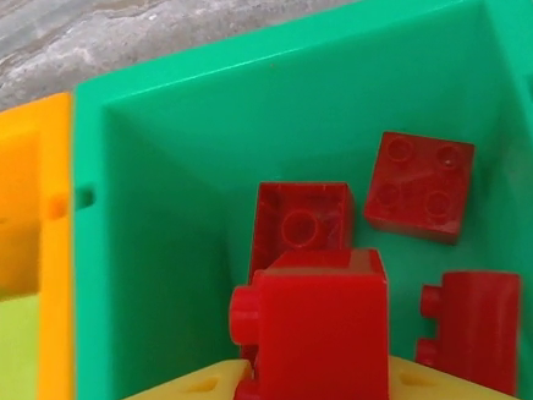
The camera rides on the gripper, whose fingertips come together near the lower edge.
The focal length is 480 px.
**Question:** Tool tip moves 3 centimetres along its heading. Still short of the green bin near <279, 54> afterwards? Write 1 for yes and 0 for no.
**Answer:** 1

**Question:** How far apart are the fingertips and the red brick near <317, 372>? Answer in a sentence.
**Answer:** The gap from the gripper tips to the red brick near <317, 372> is around 2.8 centimetres.

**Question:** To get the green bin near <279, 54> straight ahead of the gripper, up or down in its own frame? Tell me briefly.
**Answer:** The gripper should go up.

